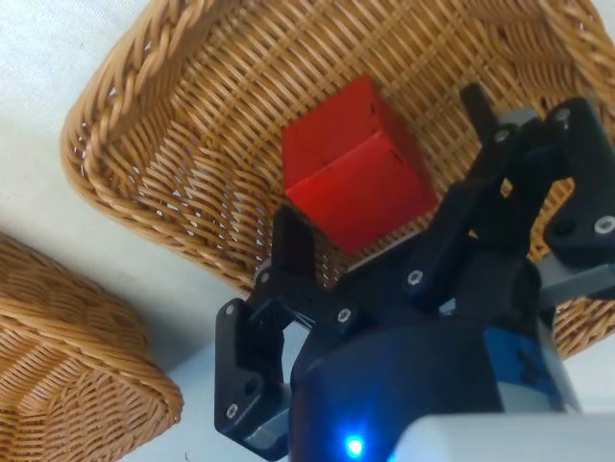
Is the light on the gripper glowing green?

No, the light on the gripper is glowing blue.

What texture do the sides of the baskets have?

They have a woven wicker texture.

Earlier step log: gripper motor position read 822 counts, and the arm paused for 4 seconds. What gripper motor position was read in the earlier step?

822 counts

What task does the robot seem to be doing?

Picking up or placing a block

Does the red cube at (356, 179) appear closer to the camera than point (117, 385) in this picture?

yes

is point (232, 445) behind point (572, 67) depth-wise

yes

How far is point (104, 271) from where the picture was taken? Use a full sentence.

By my estimate, point (104, 271) is 364mm from the camera.

